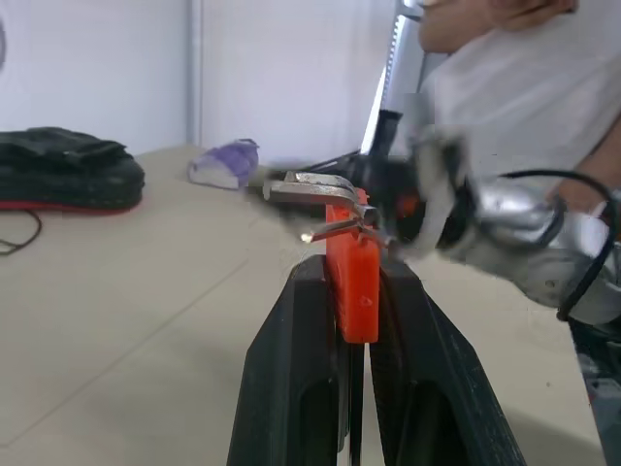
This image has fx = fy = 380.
How far does the camera sit from the point at (x=35, y=154) (millimeters)? Answer in JSON.
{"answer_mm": 459}

Estimate depth: the point at (x=511, y=98). Use millimeters. Answer in JSON.
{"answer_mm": 650}

In this picture, how far from the camera is the point at (x=599, y=220) (millimeters)? Answer in JSON.
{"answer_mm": 247}

Which is more close to camera, the block at (x=353, y=284) or the point at (x=203, y=300)? Answer in JSON.
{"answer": "block at (x=353, y=284)"}

